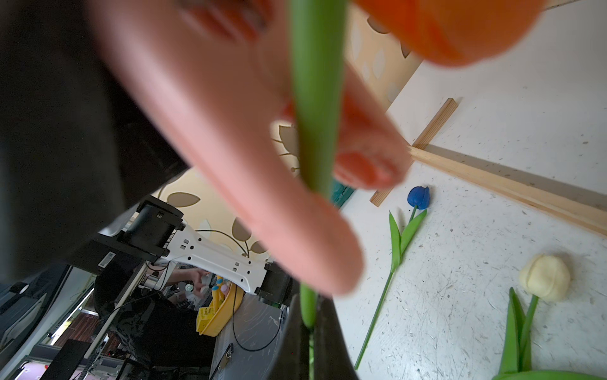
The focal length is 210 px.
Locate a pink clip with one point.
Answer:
[229,148]

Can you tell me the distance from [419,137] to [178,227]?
1.762ft

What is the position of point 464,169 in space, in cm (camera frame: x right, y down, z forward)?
(24.2, -2.4, 33.0)

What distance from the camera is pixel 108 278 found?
730 millimetres

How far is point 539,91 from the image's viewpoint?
0.332 m

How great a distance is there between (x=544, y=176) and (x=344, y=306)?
0.377 metres

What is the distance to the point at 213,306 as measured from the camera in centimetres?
94.1

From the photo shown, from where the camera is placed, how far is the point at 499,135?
35.1cm

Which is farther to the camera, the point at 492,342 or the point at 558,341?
the point at 492,342

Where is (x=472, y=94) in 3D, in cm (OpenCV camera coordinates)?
(33.5, -17.3, 43.4)

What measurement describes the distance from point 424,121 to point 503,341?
0.416 m

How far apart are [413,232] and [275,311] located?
1.528 ft

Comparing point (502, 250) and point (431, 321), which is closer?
point (502, 250)

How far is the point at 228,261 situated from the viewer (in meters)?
0.465

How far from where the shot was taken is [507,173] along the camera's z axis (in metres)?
0.313

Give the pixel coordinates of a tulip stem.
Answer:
[315,98]

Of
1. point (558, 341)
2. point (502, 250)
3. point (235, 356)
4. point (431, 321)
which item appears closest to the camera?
point (558, 341)

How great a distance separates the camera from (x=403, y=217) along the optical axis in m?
0.430

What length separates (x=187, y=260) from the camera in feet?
1.397
